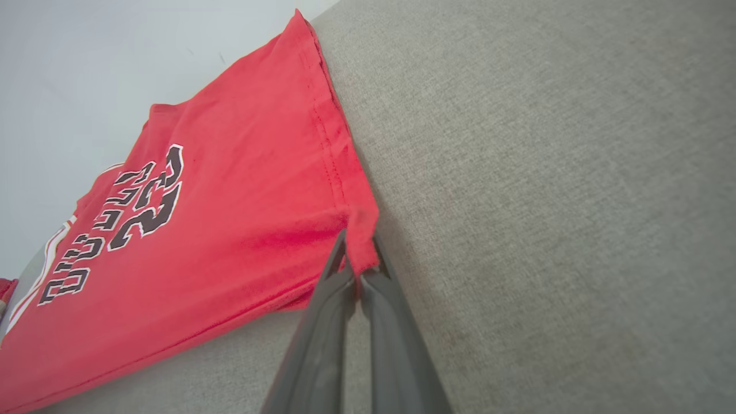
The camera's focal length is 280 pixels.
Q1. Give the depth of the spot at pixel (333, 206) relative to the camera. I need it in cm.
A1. 14.8

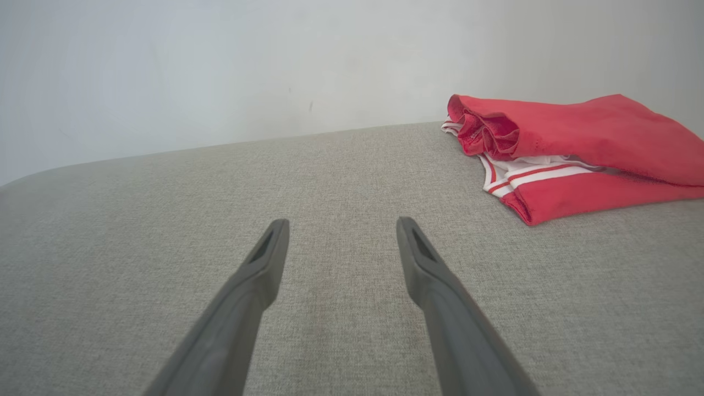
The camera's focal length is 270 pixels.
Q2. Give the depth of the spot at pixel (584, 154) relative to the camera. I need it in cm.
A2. 18.8

